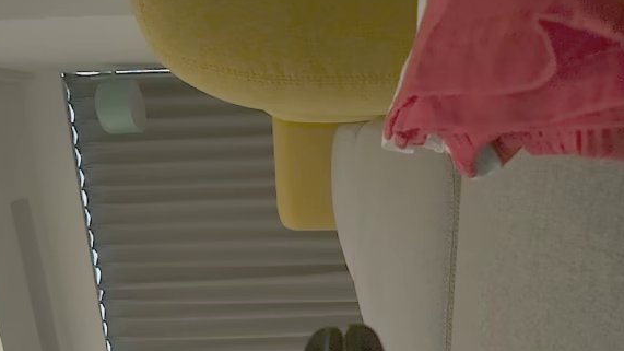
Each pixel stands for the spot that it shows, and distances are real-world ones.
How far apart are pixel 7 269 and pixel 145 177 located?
107.2cm

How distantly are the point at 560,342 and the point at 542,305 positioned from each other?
0.022 metres

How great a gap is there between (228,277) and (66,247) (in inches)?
46.41

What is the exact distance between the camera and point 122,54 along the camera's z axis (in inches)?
115.89

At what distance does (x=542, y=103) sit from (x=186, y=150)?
3.887 metres

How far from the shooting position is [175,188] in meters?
3.920

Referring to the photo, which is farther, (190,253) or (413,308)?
(190,253)

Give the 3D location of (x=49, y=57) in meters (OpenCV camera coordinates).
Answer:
(-1.335, -0.582, 2.996)

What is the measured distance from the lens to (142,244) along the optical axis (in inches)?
156.02

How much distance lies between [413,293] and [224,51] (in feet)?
1.228

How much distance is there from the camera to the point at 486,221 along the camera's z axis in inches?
12.98

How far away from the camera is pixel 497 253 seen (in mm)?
303

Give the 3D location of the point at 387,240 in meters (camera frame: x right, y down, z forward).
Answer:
(0.121, 0.102, 0.862)

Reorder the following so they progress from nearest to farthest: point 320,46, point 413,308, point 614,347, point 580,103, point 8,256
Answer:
1. point 580,103
2. point 614,347
3. point 320,46
4. point 413,308
5. point 8,256

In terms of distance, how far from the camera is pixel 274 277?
13.029 ft

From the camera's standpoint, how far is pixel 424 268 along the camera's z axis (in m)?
0.658

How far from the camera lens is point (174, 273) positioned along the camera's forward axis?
397.6cm

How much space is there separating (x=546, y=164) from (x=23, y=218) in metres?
3.981

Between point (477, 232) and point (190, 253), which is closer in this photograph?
point (477, 232)

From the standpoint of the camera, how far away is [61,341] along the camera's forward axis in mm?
3967

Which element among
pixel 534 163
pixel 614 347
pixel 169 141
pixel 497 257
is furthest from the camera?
pixel 169 141

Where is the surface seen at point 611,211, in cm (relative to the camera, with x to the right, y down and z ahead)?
(10.9, 1.2, 19.3)
